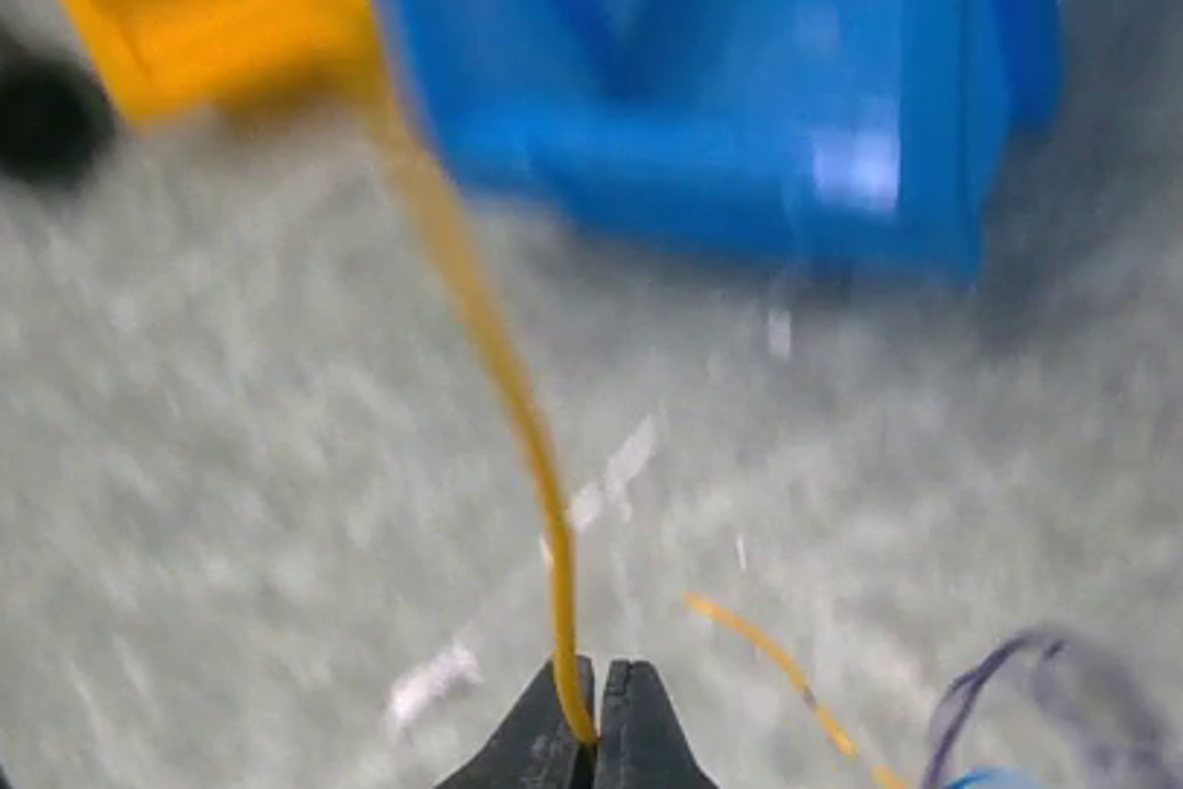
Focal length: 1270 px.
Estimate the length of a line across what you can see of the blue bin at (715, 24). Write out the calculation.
True size ≈ 16.5 cm
Opposite edges: (397, 55), (1059, 55)
Size in the image = 1059 - 397 = 662 px
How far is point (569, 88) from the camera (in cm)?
37.3
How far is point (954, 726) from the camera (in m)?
0.289
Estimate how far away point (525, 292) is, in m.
0.378
